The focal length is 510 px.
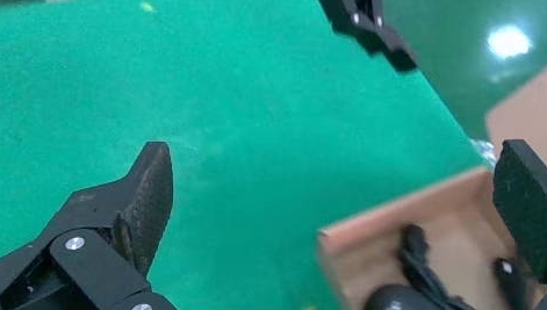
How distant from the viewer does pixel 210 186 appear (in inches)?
20.07

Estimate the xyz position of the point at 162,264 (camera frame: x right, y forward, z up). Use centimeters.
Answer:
(-9.6, 45.3, -9.5)

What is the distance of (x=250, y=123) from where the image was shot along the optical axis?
0.57 m

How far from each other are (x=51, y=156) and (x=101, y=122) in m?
0.06

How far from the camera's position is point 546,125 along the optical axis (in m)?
0.40

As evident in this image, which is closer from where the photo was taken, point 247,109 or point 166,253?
point 166,253

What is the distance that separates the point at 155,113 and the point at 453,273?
0.35 meters

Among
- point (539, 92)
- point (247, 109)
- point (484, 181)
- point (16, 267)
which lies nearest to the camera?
point (16, 267)

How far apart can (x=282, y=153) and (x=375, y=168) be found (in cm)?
10.1

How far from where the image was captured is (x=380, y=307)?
388mm

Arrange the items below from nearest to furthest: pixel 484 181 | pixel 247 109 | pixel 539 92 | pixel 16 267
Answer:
pixel 16 267
pixel 539 92
pixel 484 181
pixel 247 109

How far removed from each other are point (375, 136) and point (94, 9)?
1.357ft

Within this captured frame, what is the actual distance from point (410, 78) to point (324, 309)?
13.24 inches

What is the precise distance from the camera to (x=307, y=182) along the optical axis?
52.0 cm

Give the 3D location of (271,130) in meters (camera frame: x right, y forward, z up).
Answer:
(-0.002, 0.565, 0.028)

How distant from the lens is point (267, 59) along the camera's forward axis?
0.64 m

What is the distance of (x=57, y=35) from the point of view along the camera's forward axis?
64.6 centimetres

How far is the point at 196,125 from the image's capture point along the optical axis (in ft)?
1.84

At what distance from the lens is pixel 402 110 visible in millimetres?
601

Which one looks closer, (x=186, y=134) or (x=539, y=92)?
(x=539, y=92)

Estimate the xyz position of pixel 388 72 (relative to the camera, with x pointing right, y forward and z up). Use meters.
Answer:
(0.149, 0.644, 0.107)

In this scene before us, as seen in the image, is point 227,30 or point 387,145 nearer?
point 387,145

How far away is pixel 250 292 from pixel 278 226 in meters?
0.07
